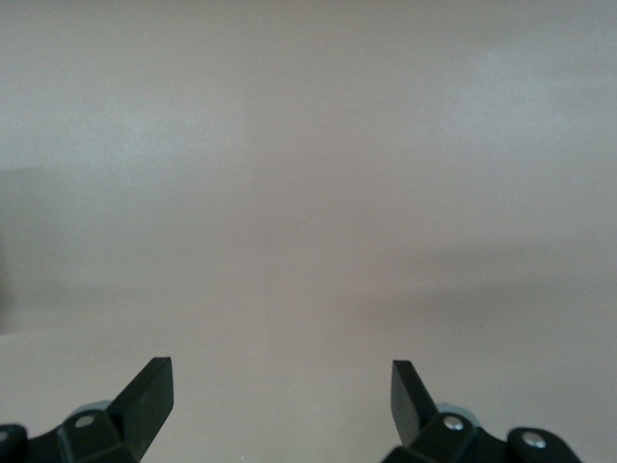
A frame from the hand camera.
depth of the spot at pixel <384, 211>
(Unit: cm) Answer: 56.7 cm.
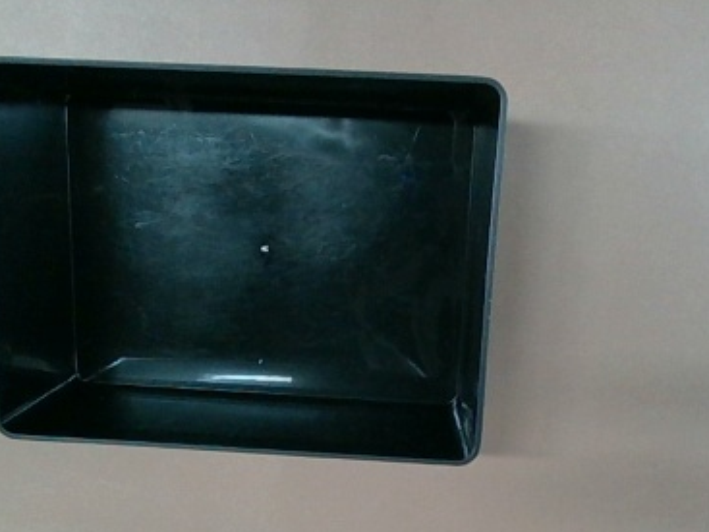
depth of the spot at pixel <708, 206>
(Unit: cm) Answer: 53.7 cm.
